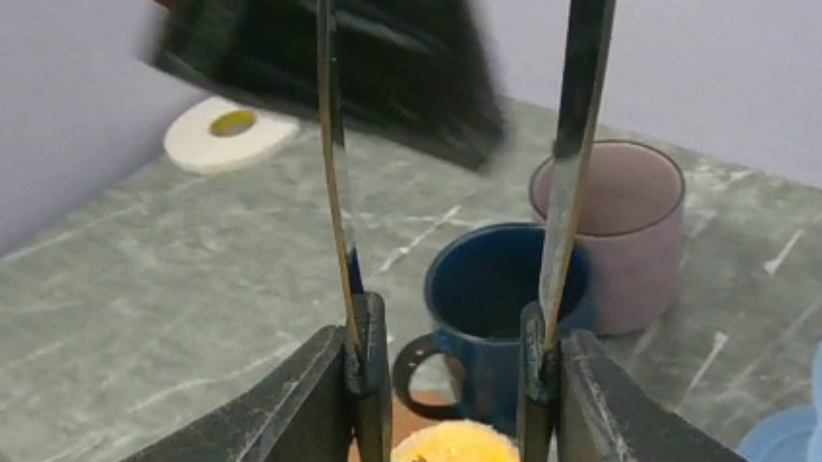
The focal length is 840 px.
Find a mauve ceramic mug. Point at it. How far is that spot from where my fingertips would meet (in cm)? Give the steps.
Where the fingertips would meet: pixel (460, 349), depth ≈ 14.9 cm
Mauve ceramic mug: pixel (633, 198), depth ≈ 51.9 cm
Forward = object depth - fingertip depth = 51.9 - 14.9 = 37.0 cm
Right of the fingertips ≈ 9.2 cm
Down from the fingertips ≈ -4.7 cm
Total distance = √(forward² + right² + down²) = √(37.0² + 9.2² + (-4.7)²) = 38.4 cm
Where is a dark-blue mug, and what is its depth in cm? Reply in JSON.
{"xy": [480, 287], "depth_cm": 48.2}
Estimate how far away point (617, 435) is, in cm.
9.4
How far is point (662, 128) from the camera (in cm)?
65.7
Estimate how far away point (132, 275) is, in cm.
61.4
